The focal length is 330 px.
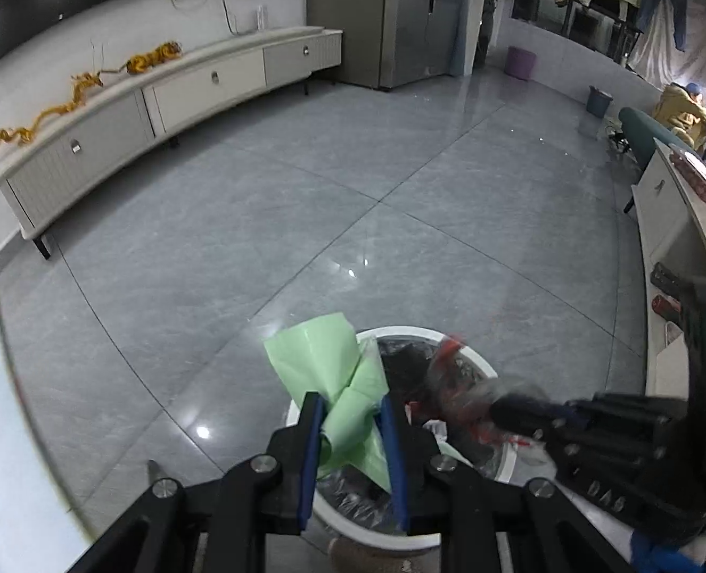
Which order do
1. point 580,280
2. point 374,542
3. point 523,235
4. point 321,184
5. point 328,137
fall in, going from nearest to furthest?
1. point 374,542
2. point 580,280
3. point 523,235
4. point 321,184
5. point 328,137

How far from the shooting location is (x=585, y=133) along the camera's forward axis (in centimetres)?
182.5

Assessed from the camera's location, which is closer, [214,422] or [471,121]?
[214,422]

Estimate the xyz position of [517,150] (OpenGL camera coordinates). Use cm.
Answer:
(77.6, 66.3, -132.6)

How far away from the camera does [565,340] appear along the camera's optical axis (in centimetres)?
68.3

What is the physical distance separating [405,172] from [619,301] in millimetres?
842

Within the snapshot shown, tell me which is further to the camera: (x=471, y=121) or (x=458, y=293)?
(x=471, y=121)

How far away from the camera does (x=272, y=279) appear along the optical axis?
2.491ft

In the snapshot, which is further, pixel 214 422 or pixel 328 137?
pixel 328 137

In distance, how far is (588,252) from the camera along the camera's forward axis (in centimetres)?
90.2

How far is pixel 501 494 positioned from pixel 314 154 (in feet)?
4.03

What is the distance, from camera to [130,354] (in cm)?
61.5

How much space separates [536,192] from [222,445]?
1293mm

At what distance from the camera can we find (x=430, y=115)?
148.2cm

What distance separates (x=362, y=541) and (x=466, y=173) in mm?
1182

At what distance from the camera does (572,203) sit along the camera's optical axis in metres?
1.09

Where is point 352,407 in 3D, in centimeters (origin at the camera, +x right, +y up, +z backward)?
(0.0, -4.2, -10.8)

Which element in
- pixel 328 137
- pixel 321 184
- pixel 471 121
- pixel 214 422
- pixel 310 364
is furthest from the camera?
pixel 471 121

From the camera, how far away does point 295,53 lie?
1338 mm

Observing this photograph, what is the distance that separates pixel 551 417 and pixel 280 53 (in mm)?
1720

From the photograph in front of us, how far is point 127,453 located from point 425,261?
82.0 centimetres

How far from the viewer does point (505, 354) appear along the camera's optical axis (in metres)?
0.65

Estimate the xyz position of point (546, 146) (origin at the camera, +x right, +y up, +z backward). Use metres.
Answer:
(1.038, 0.785, -1.437)
